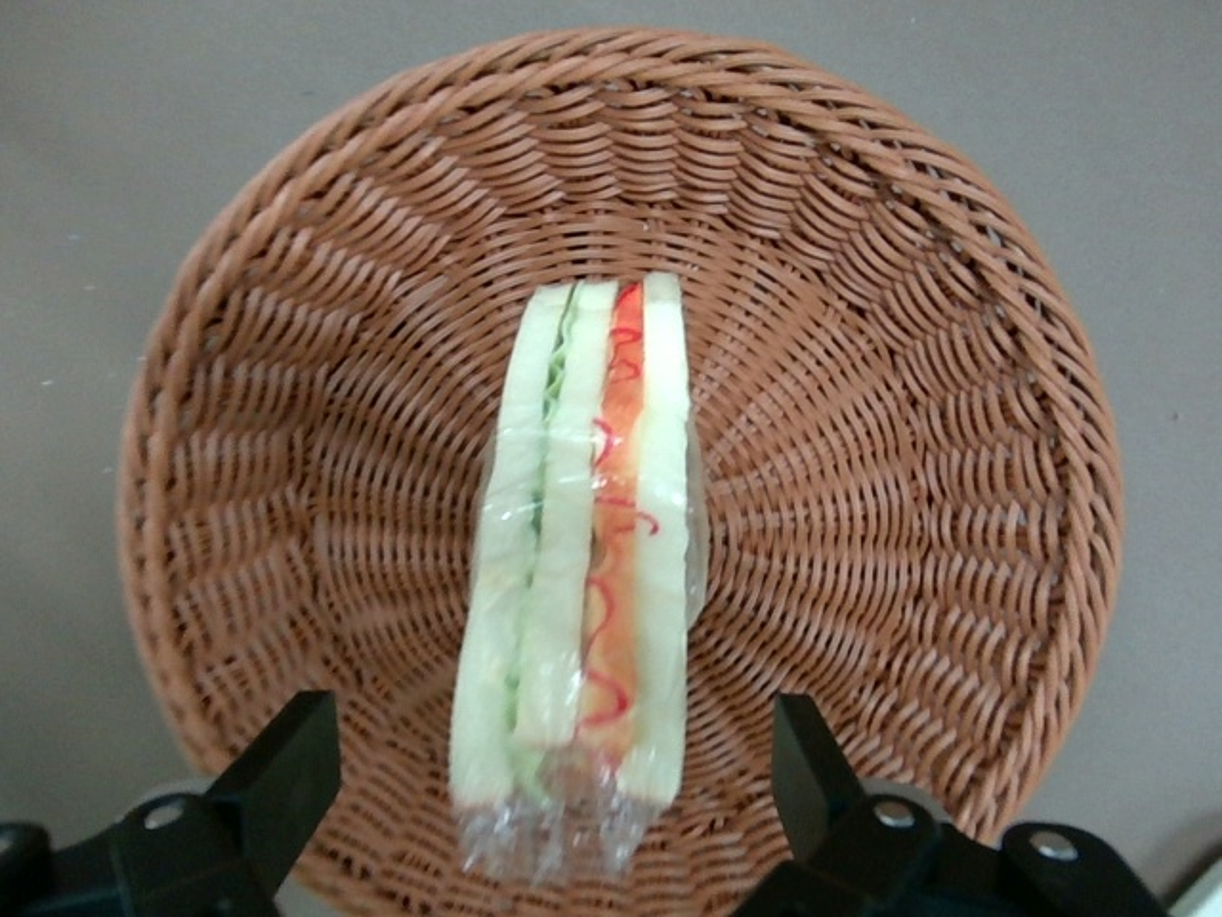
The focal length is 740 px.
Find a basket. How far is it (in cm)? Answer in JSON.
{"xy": [917, 383], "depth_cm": 24.6}
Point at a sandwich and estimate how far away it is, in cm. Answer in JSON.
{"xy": [579, 574], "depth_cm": 16.6}
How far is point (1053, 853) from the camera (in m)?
0.093
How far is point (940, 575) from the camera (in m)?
0.254
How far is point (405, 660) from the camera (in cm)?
26.7
